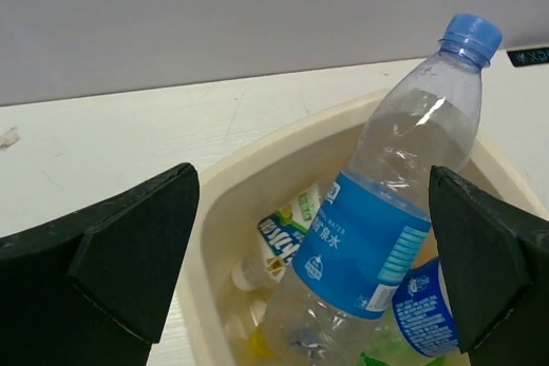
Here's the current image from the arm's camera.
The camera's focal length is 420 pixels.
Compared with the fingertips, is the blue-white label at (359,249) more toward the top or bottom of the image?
The blue-white label at (359,249) is nearer the bottom of the image than the fingertips.
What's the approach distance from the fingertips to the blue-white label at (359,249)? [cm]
Roughly 0.8 centimeters.
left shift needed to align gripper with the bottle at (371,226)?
no
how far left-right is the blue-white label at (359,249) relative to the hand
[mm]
Something like 23 millimeters right.
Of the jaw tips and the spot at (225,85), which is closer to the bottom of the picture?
The jaw tips are nearer the bottom of the picture than the spot at (225,85).
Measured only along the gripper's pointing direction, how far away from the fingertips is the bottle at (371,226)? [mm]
Close to 16 millimeters.
